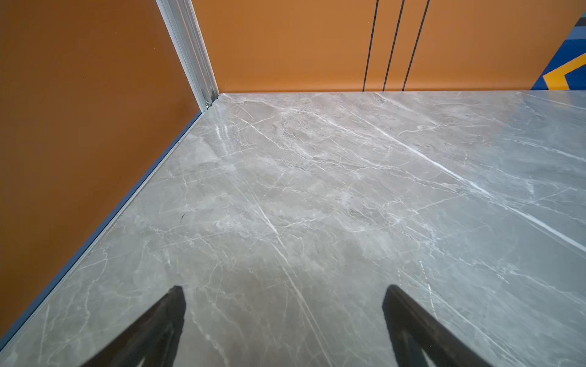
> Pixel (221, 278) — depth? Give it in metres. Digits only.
0.177
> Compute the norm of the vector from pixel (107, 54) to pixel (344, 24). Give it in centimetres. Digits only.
35.8
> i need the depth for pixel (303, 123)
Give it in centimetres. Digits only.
32.8
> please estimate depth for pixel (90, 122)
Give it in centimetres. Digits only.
25.9
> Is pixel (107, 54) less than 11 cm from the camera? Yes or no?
no
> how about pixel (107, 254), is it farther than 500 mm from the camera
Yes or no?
no
